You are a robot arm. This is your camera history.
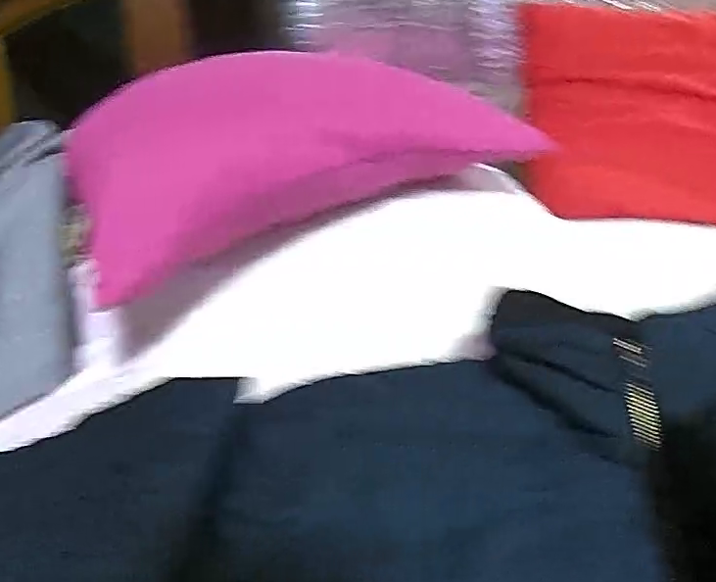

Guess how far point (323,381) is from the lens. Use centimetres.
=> That's 34.7cm.
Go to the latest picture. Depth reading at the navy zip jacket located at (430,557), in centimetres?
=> Maybe 23.8cm.
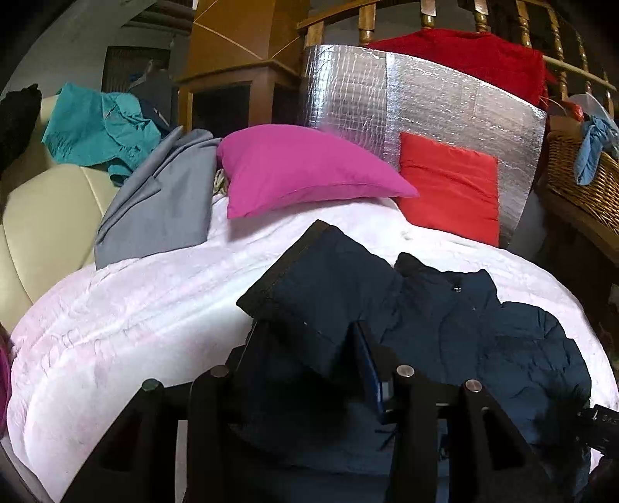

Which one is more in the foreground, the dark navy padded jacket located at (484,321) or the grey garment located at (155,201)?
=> The dark navy padded jacket is nearer.
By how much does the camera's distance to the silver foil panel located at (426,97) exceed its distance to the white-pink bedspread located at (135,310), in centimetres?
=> My estimate is 37.1cm.
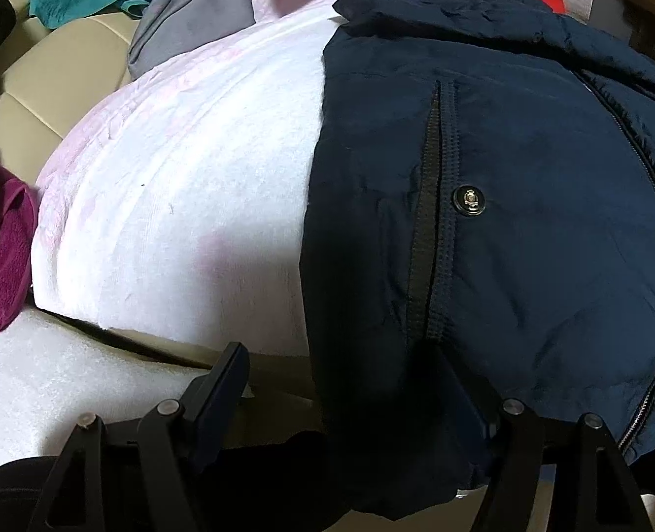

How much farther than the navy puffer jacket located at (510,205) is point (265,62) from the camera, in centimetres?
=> Roughly 13.6cm.
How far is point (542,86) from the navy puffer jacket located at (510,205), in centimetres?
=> That's roughly 13.1cm.
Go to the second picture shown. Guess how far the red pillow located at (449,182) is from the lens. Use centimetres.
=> I'd estimate 65.4cm.
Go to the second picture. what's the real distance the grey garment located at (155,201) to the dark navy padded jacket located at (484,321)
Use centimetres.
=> I get 61.2cm.
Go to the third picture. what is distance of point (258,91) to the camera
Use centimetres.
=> About 21.6cm from the camera.
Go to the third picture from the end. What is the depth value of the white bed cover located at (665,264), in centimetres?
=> Depth: 51.0cm.
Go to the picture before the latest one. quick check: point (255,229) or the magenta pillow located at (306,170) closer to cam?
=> Pretty sure it's the magenta pillow located at (306,170).
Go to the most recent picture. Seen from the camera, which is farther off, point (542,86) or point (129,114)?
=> Point (129,114), I'd say.
